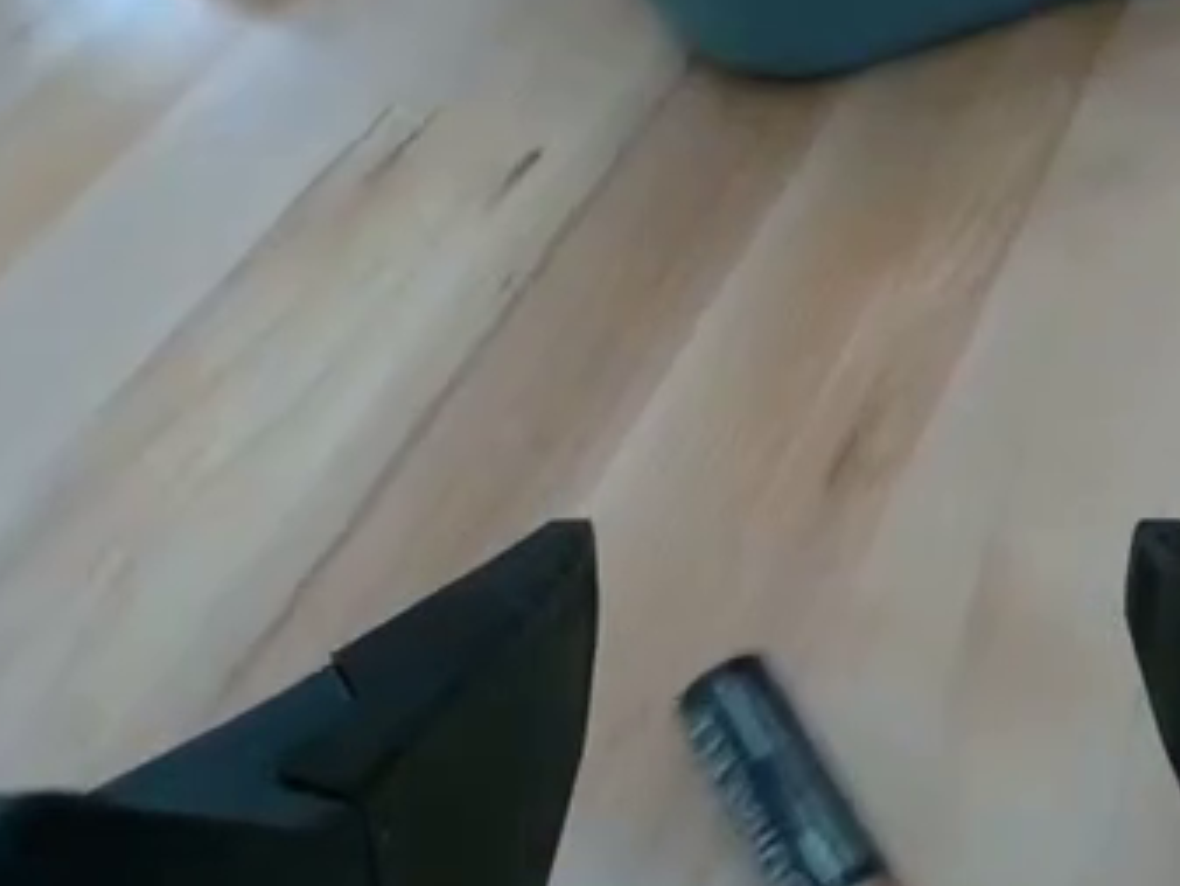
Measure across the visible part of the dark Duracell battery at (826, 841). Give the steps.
Actual size: about 1.3 cm
Opposite edges: (764, 880), (860, 821)
Size in pixels = sqrt((860 - 764)^2 + (880 - 821)^2) = 113 px
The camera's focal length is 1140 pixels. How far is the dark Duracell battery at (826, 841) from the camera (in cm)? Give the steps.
Distance from the camera = focal length * actual size / size in pixels = 1140 * 1.3 / 113 = 13.1 cm
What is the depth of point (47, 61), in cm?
24.9
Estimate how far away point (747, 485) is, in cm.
17.7
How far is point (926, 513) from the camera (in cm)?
17.2
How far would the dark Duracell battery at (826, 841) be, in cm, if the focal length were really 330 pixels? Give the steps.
Distance from the camera = focal length * actual size / size in pixels = 330 * 1.3 / 113 = 3.8 cm
